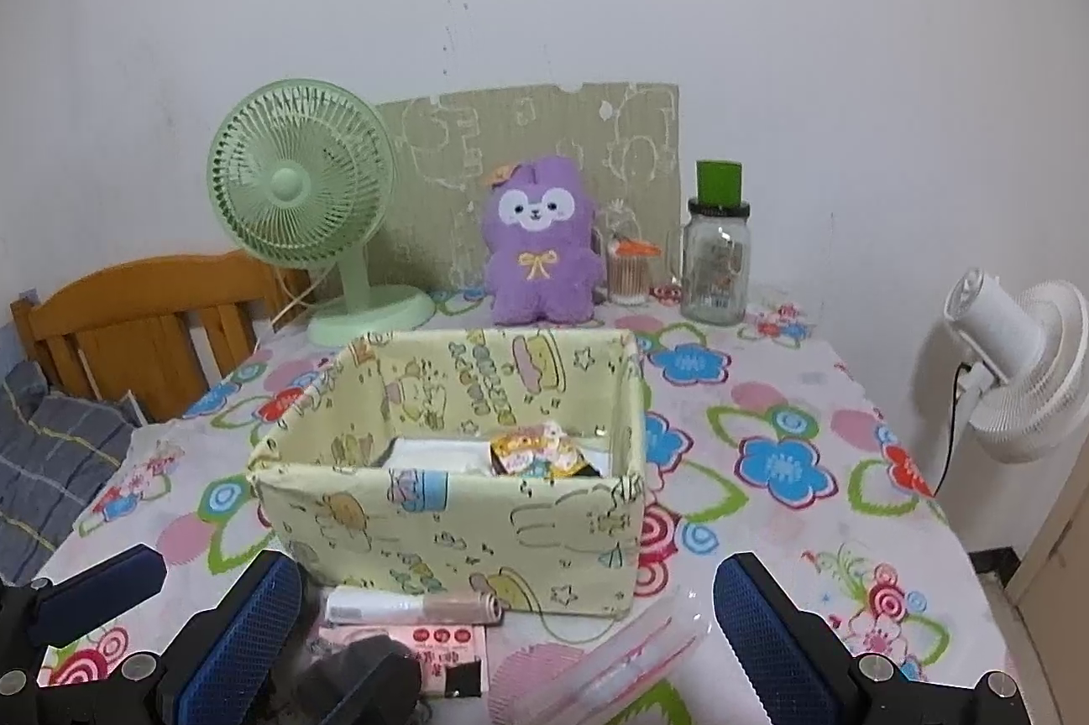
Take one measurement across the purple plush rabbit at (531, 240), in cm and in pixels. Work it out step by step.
True size: about 12.4 cm
Opposite edges: (486, 242), (590, 238)
Size in the image = sqrt((590 - 486)^2 + (242 - 238)^2) = 104 px
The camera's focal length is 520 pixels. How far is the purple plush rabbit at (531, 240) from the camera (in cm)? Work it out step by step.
Depth = focal length * true size / size in the image = 520 * 12.4 / 104 = 62.0 cm
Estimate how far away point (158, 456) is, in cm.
43.2
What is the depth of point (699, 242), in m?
0.522
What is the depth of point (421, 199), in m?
0.677
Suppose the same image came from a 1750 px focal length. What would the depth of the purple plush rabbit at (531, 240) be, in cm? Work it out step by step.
Depth = focal length * true size / size in the image = 1750 * 12.4 / 104 = 208.7 cm
